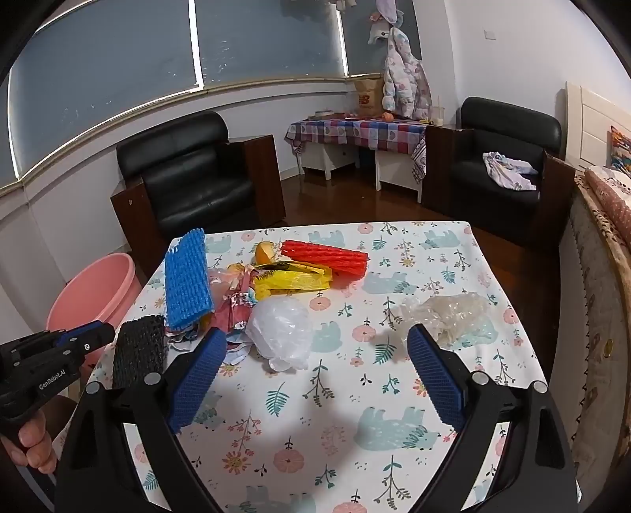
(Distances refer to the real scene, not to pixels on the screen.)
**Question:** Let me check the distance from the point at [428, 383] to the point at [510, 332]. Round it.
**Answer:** 18 centimetres

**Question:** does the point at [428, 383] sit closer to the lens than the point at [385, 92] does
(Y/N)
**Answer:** Y

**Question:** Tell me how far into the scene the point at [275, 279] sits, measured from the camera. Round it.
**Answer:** 26 centimetres

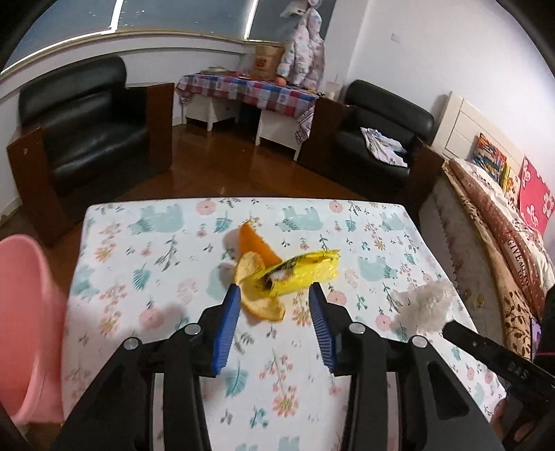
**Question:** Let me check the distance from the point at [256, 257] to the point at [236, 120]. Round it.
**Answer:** 219 centimetres

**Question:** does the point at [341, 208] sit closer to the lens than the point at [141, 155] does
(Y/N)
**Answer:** Y

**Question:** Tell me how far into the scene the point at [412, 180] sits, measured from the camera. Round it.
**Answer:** 109 centimetres

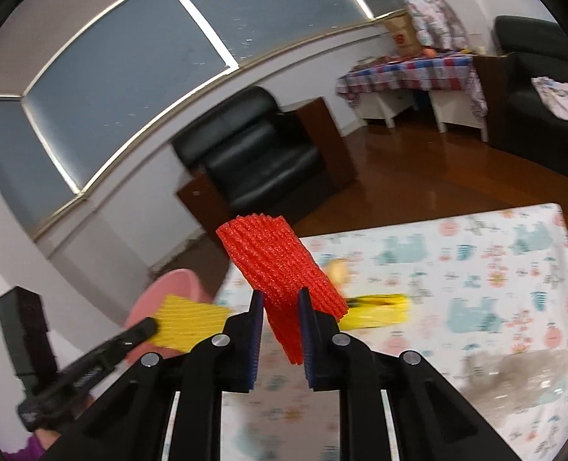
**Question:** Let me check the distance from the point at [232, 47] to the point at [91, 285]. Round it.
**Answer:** 192 centimetres

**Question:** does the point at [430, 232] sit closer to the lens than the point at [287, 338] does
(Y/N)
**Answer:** N

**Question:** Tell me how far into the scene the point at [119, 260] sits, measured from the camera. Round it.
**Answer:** 148 centimetres

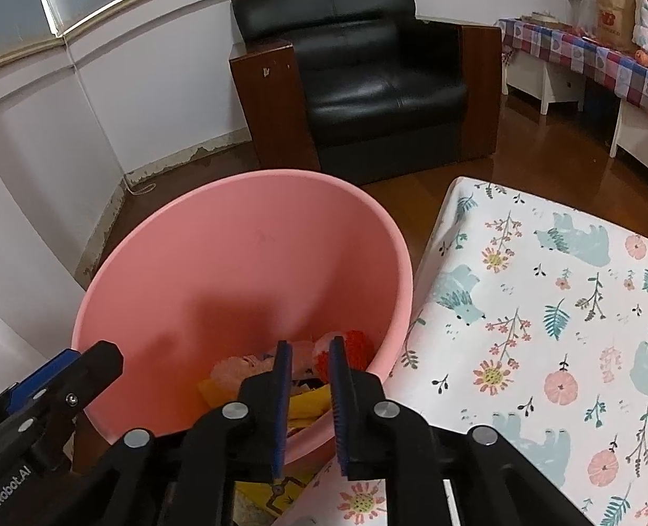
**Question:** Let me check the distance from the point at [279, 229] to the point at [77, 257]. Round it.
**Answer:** 119 centimetres

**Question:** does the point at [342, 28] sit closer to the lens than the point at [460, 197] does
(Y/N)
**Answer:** N

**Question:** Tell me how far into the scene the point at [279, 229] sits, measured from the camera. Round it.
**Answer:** 28 centimetres

